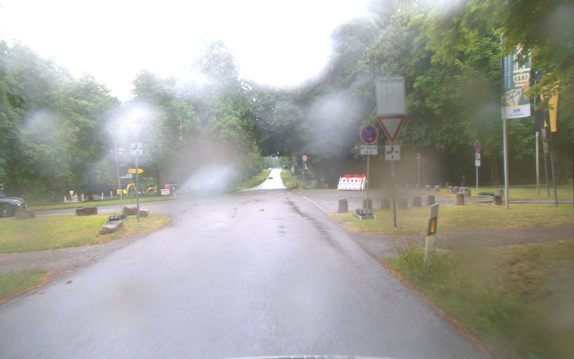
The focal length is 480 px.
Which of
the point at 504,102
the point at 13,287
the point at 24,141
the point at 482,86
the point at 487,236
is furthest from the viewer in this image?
the point at 24,141

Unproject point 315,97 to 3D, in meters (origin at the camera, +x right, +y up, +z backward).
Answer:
(2.46, 7.96, -50.65)

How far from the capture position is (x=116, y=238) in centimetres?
1323

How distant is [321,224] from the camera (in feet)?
47.0

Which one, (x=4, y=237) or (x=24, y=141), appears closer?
(x=4, y=237)

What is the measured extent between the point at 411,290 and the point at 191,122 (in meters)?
46.0

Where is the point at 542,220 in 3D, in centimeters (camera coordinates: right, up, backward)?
(707, -118, -1361)

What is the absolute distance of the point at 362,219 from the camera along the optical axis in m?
15.3

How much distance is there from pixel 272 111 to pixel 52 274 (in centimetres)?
4428

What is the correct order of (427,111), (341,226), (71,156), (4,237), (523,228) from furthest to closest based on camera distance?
(427,111) → (71,156) → (4,237) → (341,226) → (523,228)

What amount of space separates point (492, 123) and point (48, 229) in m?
30.8

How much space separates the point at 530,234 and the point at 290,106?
128 ft

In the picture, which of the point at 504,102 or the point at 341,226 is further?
the point at 504,102

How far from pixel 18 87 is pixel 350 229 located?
42771 mm

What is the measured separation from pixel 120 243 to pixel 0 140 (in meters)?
32.3

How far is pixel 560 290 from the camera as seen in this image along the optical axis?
7.25 m

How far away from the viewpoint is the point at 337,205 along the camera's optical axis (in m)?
21.8

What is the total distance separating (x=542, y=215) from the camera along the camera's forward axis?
14735mm

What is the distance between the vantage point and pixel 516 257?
9197 millimetres

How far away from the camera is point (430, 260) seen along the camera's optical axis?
7.21 m

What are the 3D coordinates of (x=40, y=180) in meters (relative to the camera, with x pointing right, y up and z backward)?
(-21.71, -0.33, -41.75)

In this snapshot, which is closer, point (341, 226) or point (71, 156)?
point (341, 226)

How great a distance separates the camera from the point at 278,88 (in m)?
50.8
